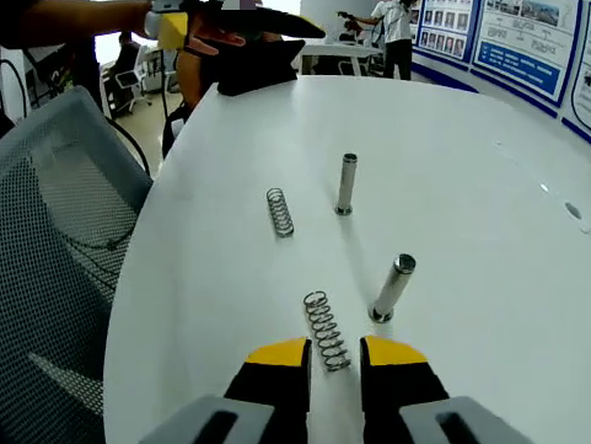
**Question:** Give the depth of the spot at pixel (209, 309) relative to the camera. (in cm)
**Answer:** 16.5 centimetres

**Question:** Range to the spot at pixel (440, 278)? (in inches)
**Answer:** 6.9 inches

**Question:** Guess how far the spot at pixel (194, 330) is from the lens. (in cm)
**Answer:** 15.3 centimetres

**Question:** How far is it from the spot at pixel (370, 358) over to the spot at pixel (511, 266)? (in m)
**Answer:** 0.193 metres

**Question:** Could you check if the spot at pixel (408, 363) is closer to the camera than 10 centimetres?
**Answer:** Yes

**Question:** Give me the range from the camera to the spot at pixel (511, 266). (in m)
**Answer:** 0.176 metres

